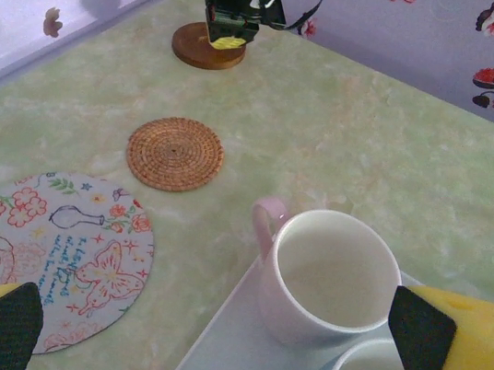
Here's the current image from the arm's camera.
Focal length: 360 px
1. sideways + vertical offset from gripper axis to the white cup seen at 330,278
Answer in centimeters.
Right: 9.2 centimeters / down: 14.6 centimeters
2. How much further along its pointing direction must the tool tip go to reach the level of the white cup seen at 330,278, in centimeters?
14.2 centimeters
